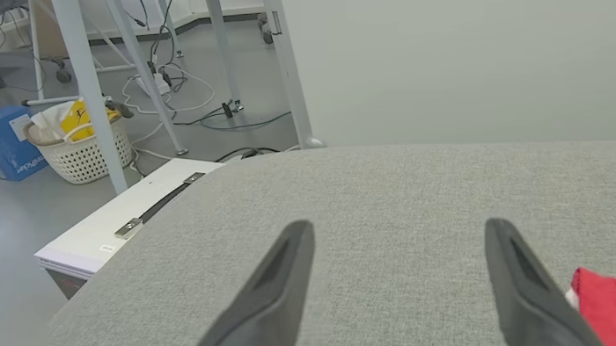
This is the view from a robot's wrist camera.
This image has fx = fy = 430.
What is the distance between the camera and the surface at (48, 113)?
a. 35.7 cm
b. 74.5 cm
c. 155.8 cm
c
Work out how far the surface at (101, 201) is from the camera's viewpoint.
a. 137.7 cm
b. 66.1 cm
a
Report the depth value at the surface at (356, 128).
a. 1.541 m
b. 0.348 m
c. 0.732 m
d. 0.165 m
c
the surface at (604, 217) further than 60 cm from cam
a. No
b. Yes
a
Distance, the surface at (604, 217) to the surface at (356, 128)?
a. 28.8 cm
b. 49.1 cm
b
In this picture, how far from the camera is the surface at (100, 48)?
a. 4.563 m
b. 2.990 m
b
